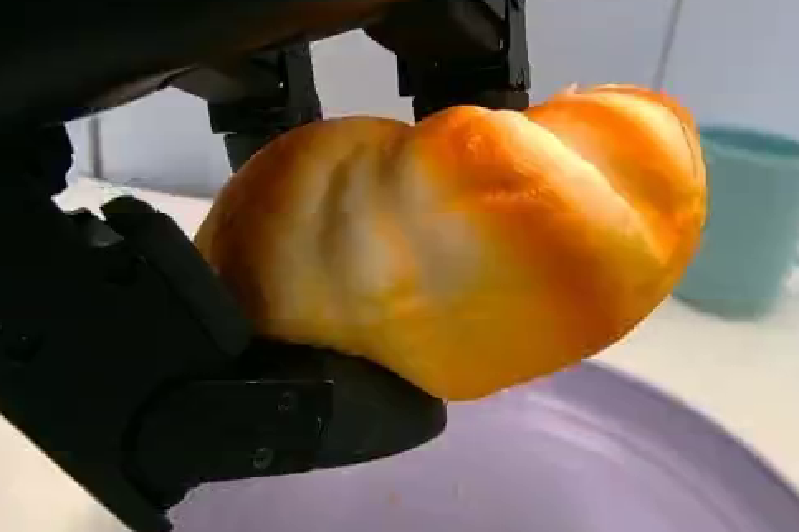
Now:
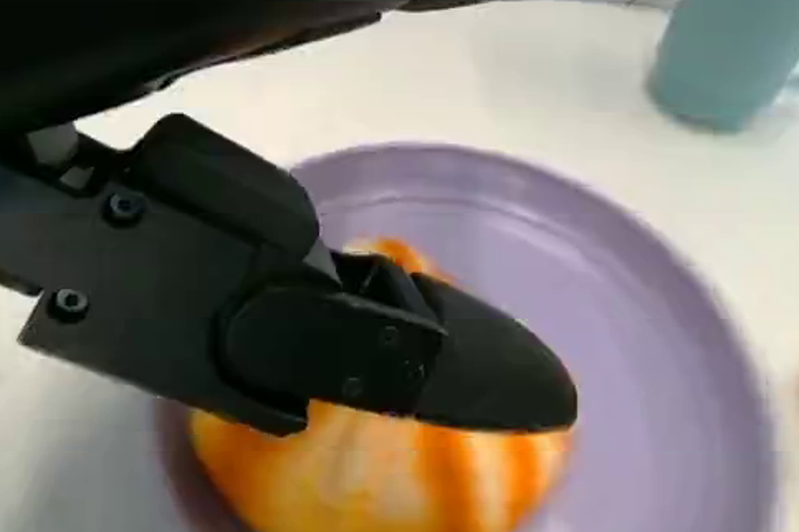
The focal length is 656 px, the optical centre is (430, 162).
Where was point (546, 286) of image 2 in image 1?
[590, 487]
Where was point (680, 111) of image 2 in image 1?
[698, 300]
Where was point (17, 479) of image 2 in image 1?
out of view
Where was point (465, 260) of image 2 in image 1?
[494, 463]
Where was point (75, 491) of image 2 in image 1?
out of view
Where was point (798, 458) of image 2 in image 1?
out of view
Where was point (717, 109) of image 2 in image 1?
[735, 292]
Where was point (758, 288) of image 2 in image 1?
out of view
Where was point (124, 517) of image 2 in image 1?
out of view
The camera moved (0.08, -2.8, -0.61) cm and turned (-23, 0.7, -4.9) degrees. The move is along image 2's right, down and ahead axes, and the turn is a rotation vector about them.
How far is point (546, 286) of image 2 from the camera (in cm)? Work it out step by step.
Same point in image 1: (590, 487)
Lens distortion: small
Without the rotation = (590, 487) rotated by (23, -0.7, 4.9) degrees = (550, 211)
Disparity in y = 211 - 286 = -75 px
Pixels from centre = 211 - 162 = 49 px
Depth = (focal length * move down - pixels from centre * move ahead) / disparity = (656 * (-2.8) - 49 * (-0.61)) / (-75) = (-1836.8 - (-29.89)) / (-75) = -1806.91 / (-75) = 24.1 cm
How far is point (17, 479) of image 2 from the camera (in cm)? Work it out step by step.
Same point in image 1: out of view, so can't triangulate
Depth by eye: about 17.9 cm
